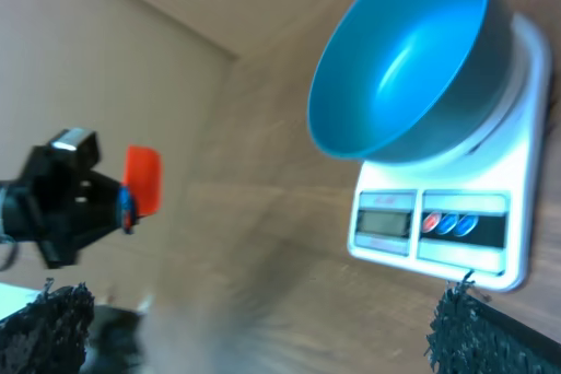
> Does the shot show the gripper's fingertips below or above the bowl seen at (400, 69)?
The gripper's fingertips appear below the bowl seen at (400, 69) in the shot.
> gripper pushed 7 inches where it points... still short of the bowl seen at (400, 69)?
yes
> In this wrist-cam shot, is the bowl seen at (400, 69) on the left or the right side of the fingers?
Right, judging by the image.
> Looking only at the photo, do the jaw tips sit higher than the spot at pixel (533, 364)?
Yes.
